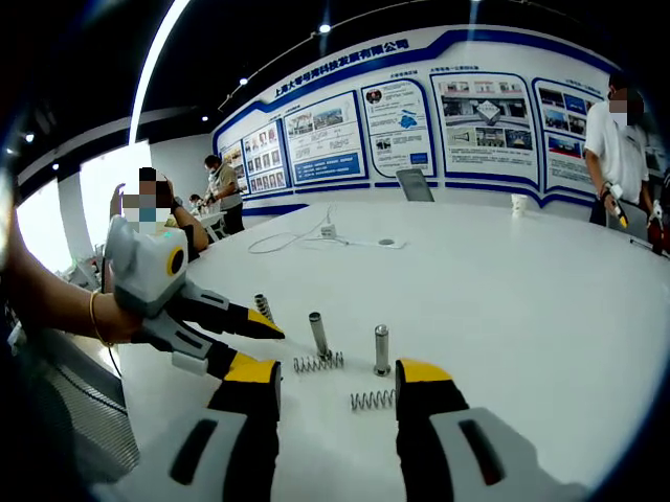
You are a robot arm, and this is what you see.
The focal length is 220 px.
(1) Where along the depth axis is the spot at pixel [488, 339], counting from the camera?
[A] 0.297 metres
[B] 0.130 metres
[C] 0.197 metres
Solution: [C]
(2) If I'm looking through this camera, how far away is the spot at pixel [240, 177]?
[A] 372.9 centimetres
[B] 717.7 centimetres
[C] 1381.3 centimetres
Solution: [A]
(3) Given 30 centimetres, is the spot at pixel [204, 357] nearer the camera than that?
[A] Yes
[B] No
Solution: [A]
